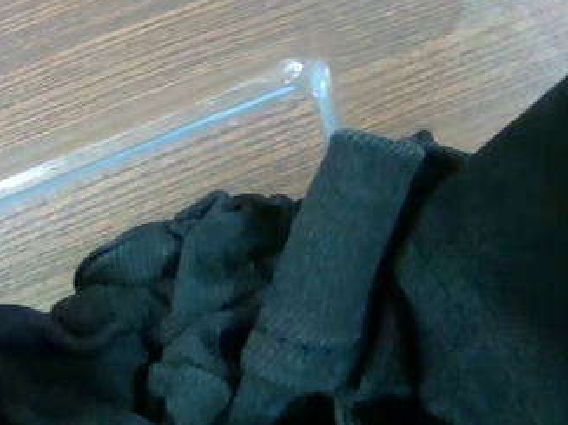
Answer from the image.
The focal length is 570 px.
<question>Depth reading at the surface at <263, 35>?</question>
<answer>17.6 cm</answer>
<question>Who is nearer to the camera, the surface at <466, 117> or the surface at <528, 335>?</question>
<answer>the surface at <528, 335></answer>
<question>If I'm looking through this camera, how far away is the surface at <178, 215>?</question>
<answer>15.1 cm</answer>
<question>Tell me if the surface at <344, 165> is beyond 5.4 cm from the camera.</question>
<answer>yes</answer>
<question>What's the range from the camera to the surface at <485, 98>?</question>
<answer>16.5 cm</answer>
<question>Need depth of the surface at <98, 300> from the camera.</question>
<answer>12.1 cm</answer>
